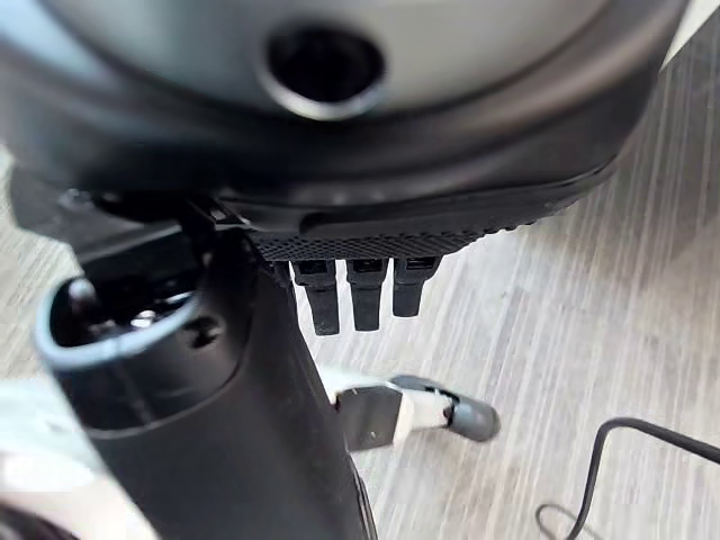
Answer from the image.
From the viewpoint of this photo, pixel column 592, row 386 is 0.617 m away.
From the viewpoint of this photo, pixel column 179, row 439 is 0.060 m away.
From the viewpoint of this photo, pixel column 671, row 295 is 0.654 m away.
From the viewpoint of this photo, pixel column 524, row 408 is 0.613 m away.
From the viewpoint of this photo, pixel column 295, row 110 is 0.052 m away.
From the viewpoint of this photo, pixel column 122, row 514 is 0.139 m away.
